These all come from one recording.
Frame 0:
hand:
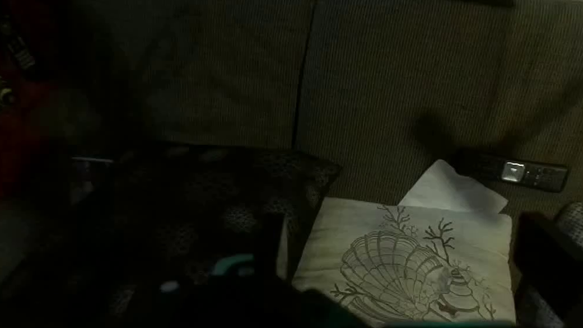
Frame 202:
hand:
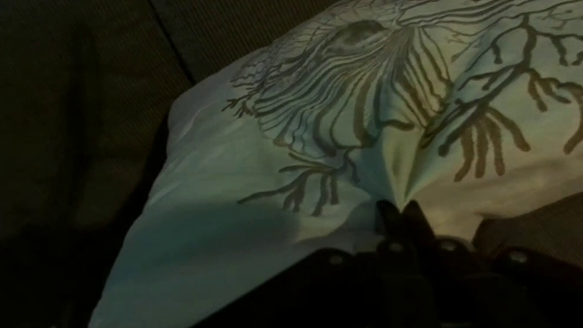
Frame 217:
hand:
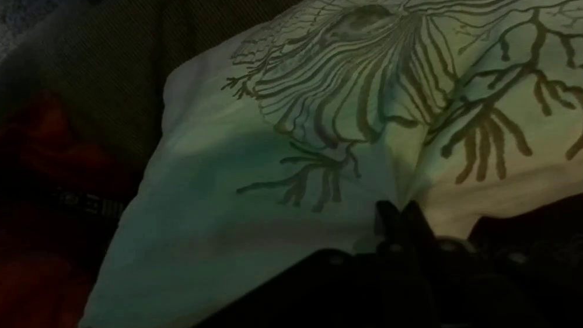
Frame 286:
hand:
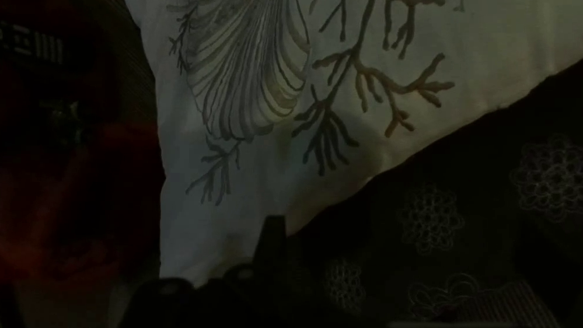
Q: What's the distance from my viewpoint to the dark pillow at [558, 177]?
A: 25.7 cm
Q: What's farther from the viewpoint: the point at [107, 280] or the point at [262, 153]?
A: the point at [107, 280]
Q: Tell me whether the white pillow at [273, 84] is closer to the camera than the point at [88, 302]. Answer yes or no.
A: yes
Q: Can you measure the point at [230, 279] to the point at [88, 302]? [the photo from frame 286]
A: 70.9 cm
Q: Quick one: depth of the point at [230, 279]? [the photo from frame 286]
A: 11.3 cm
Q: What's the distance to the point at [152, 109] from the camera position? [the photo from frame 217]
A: 67.5 cm
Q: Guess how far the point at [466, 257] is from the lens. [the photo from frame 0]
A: 74.0 cm
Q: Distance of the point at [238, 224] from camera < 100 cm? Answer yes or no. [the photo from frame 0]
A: yes
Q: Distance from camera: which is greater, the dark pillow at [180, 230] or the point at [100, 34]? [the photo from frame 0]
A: the point at [100, 34]
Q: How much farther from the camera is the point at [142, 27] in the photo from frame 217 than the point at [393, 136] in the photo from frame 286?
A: 36.6 cm
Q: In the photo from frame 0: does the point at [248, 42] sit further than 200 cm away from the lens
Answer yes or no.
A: no
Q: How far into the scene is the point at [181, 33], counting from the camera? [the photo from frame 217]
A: 61.7 cm
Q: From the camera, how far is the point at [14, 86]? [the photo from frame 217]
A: 67.9 cm
